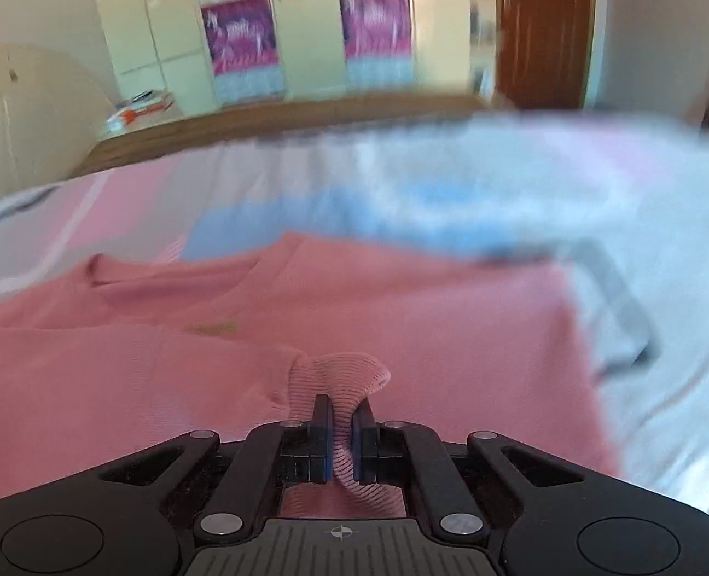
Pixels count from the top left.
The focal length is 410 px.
Query: For my depth test, please say which of the surface at (660,260) and the surface at (287,82) is the farther object. Format: JSON
Result: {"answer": "surface at (287,82)"}
Query: Report the point-to-point distance between the surface at (660,260) and the surface at (689,329). Measure in millimeters. Roughly is fine. Format: JSON
Result: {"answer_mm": 71}
Query: Depth-wise, which is further back, the surface at (342,121) or the surface at (391,217)? Format: JSON
Result: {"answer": "surface at (342,121)"}
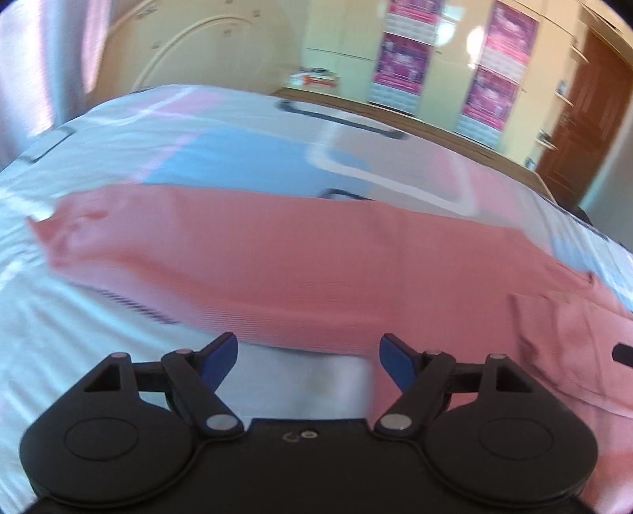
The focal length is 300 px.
Query: For my depth test, please say which of the surface at (158,200) and the surface at (198,140) is the farther object. Format: JSON
Result: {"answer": "surface at (198,140)"}
Query: Report the point-to-point distance between the surface at (310,324) and the surface at (90,179). Measure in millimeters. Roughly is fine. Format: JSON
Result: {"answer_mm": 320}
Query: Depth-wise, which is further back, the surface at (90,179) or the surface at (361,483)? Format: JSON
Result: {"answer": "surface at (90,179)"}
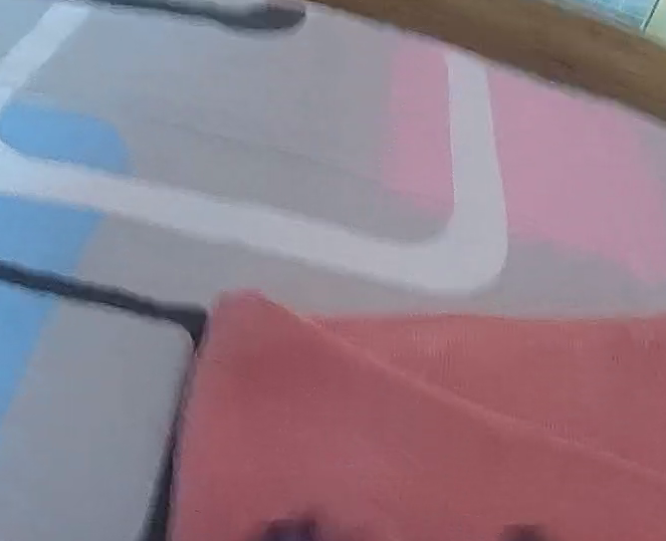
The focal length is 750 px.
Query: For my depth test, please say which of the surface at (38,139) and the surface at (13,484) is the farther object. Format: JSON
Result: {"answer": "surface at (38,139)"}
Query: Report the point-to-point distance between the surface at (38,139) and the surface at (374,464). Measure in millimeters. Roughly is fine. Format: JSON
Result: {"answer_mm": 208}
Query: Depth-wise, which is further back, the surface at (374,464) or the surface at (647,88)? Format: JSON
Result: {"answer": "surface at (647,88)"}
